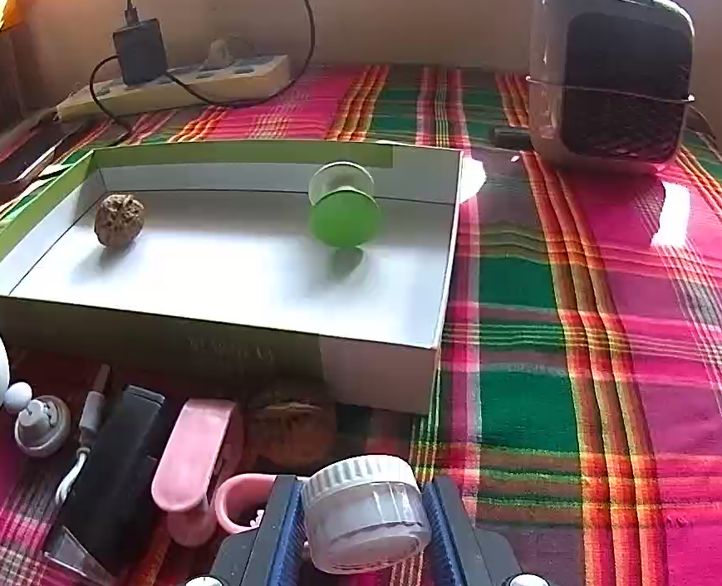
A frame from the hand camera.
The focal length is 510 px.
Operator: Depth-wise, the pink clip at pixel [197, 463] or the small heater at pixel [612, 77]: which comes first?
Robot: the pink clip
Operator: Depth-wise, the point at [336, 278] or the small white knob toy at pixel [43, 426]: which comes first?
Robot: the small white knob toy at pixel [43, 426]
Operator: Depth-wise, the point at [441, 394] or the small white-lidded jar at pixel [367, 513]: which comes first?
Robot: the small white-lidded jar at pixel [367, 513]
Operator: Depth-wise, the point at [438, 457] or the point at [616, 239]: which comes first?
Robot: the point at [438, 457]
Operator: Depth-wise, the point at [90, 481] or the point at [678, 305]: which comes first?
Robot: the point at [90, 481]
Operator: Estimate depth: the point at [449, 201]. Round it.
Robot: roughly 11 inches
